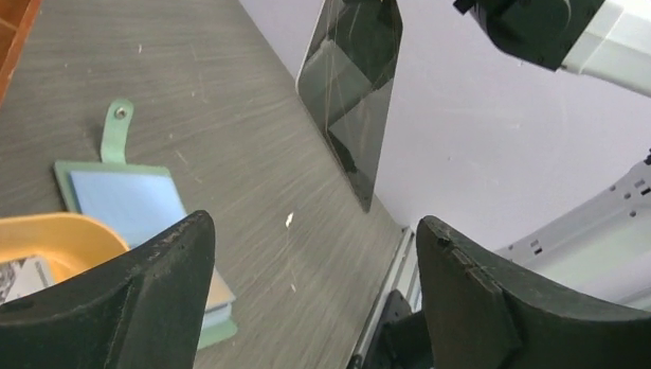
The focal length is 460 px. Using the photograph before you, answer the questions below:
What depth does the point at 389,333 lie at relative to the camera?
541 millimetres

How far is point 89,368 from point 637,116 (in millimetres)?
780

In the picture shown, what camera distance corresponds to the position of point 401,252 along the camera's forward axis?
29.28 inches

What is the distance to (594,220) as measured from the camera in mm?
418

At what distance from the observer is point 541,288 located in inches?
3.37

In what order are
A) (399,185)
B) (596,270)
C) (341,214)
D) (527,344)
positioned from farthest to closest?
(399,185), (341,214), (596,270), (527,344)

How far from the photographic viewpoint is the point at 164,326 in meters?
0.101

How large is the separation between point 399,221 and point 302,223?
0.313 m

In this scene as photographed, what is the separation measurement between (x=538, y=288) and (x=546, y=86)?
69.2 centimetres

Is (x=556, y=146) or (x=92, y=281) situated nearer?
(x=92, y=281)

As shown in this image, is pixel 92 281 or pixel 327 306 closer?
pixel 92 281

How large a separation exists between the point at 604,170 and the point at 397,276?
0.359m

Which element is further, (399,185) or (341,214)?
(399,185)

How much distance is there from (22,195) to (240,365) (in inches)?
7.89

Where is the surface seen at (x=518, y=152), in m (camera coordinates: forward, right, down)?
(0.731, 0.308, -0.052)

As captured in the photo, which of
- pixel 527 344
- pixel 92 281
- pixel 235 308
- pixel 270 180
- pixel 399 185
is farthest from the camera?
pixel 399 185

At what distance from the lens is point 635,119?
2.180ft

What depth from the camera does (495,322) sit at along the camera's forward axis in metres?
0.082

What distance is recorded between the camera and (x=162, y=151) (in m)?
0.423

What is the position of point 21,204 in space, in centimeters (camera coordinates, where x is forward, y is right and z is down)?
(29.1, -19.6, 1.3)

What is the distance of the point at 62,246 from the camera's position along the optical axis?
0.281m

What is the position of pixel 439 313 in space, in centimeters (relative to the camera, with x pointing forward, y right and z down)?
(11.8, 2.9, 3.3)

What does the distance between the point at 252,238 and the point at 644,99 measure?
59.3 cm
